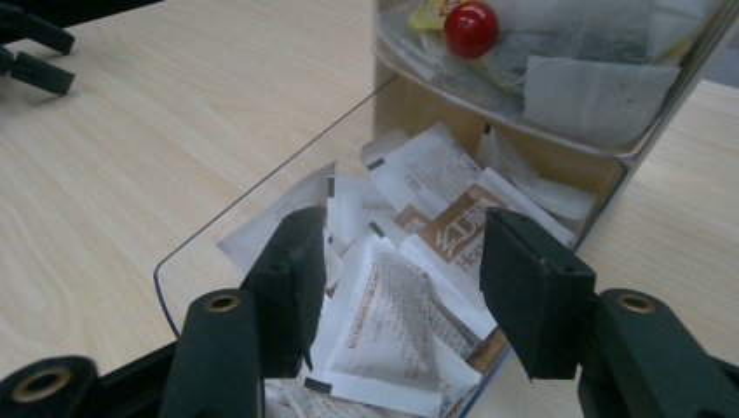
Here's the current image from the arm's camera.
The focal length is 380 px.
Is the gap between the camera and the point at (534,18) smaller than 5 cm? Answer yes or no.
No.
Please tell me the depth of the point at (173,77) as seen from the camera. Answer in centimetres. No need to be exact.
It's 37 cm away.
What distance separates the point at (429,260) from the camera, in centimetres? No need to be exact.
It's 16 cm away.
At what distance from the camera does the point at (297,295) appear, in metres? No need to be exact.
0.07 m.
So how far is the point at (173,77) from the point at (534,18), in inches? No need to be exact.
Around 14 in.
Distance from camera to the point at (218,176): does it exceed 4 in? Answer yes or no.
Yes.
